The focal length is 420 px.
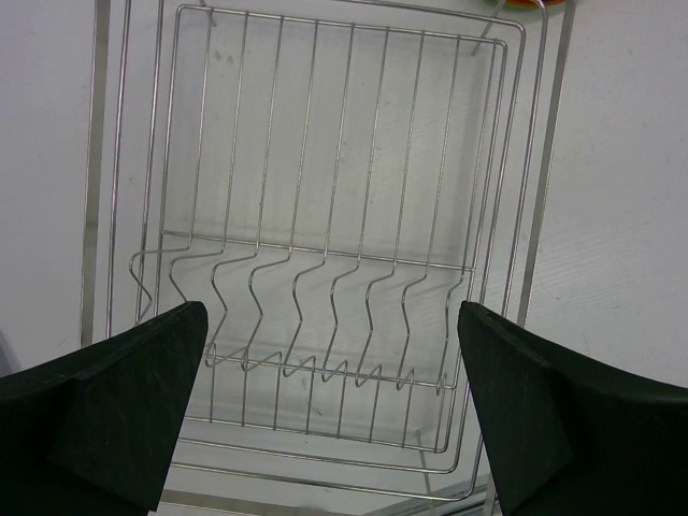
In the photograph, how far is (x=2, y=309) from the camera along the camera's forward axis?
0.394 metres

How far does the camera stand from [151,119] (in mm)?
369

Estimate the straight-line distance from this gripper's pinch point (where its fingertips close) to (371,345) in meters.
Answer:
0.250

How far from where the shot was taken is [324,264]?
1.246 feet

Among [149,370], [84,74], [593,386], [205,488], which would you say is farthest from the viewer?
[205,488]

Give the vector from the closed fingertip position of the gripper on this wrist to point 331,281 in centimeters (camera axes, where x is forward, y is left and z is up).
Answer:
(23.4, 0.8, 0.1)

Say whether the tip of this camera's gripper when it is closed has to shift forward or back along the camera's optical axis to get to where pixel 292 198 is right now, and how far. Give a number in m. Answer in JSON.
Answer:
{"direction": "forward", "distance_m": 0.228}

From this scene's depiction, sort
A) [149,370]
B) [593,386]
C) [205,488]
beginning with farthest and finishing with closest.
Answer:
[205,488], [149,370], [593,386]

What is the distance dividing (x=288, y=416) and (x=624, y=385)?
0.362 m

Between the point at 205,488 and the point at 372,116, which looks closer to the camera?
the point at 372,116

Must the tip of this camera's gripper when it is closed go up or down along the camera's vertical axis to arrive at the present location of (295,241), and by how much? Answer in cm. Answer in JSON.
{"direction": "up", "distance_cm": 3.7}

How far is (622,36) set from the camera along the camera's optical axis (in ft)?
1.178

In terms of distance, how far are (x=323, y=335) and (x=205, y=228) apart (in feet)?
0.476

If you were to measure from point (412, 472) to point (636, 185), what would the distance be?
339 millimetres

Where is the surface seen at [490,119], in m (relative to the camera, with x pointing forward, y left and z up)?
(0.369, -0.127, 0.127)

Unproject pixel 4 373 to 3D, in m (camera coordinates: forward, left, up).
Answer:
(0.404, 0.333, -0.107)

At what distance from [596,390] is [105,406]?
0.312 ft

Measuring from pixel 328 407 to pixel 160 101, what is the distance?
12.52 inches

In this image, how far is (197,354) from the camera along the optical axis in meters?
0.143

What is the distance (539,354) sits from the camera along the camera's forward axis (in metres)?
0.094

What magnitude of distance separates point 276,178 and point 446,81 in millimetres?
172

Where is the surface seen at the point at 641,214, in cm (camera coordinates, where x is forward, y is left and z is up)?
(37.6, -26.7, 4.5)

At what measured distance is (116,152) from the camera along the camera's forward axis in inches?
14.65

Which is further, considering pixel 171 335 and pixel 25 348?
pixel 25 348

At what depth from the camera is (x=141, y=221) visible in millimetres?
379

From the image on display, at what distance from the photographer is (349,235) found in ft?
1.249
